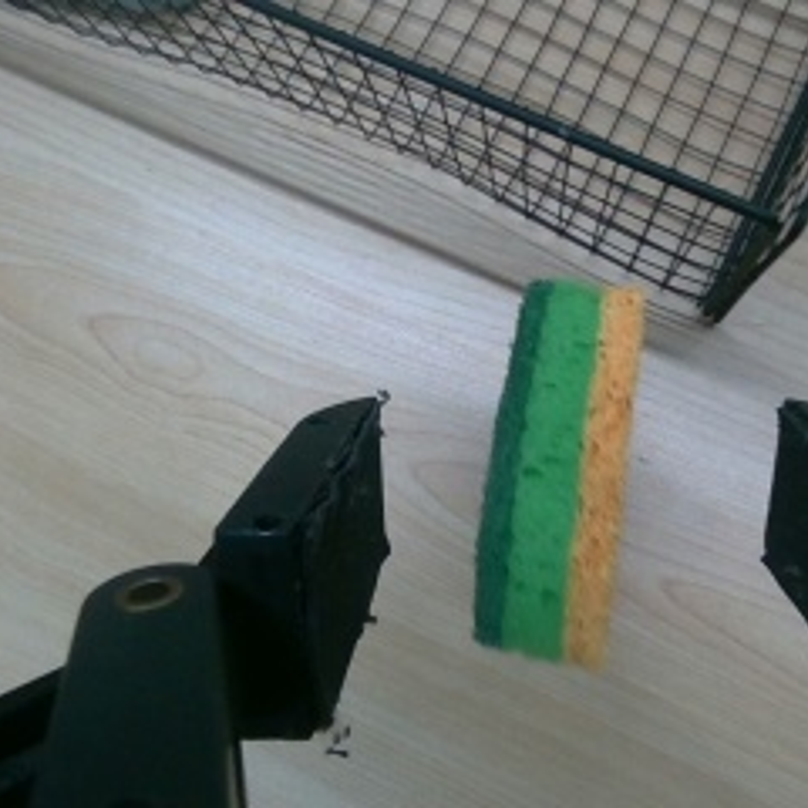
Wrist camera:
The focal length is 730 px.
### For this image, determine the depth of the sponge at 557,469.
The camera is 14.2 centimeters from the sponge at 557,469.

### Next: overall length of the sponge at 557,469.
Maybe 7.7 centimeters.

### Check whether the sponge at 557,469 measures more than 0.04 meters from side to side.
no

